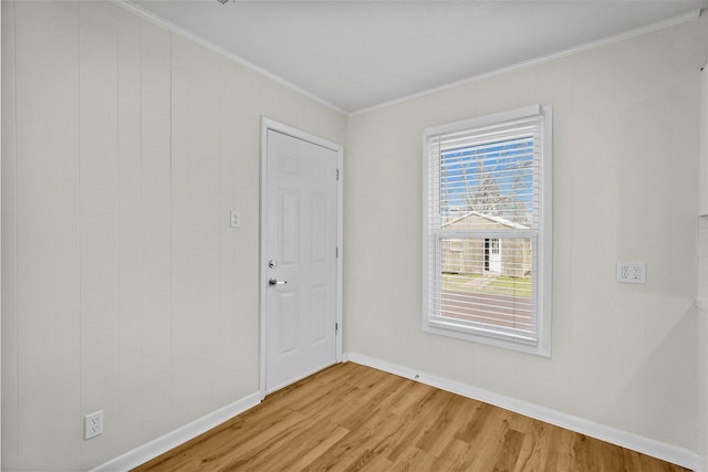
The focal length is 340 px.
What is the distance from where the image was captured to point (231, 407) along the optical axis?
7.75ft

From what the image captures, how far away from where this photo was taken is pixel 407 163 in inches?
118

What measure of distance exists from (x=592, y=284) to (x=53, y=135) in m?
3.04

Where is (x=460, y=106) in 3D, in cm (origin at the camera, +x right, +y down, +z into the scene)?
(84, -102, 272)

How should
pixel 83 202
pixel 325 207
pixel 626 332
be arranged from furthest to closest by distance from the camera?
pixel 325 207, pixel 626 332, pixel 83 202

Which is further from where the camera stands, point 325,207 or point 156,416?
point 325,207

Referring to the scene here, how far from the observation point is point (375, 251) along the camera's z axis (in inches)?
127

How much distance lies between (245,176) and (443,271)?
67.3 inches

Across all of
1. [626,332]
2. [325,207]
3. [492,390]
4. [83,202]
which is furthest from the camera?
[325,207]

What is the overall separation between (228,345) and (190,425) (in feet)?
1.64

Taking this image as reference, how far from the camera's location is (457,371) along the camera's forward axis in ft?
8.95

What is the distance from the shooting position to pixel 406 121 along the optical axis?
3018 mm

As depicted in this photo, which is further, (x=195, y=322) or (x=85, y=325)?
(x=195, y=322)

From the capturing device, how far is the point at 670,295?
1.94 metres

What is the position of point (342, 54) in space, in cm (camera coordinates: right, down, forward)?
(-8, -123, 233)

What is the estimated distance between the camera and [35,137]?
5.03 feet

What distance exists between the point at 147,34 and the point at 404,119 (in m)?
1.94

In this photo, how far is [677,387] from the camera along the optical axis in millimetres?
1926

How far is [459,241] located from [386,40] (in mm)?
1532

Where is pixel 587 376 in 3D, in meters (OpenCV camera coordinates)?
(1.48, 0.89, 2.18)

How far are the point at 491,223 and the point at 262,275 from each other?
1753 millimetres

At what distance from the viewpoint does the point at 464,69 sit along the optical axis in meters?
2.51

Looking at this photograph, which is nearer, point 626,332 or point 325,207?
point 626,332
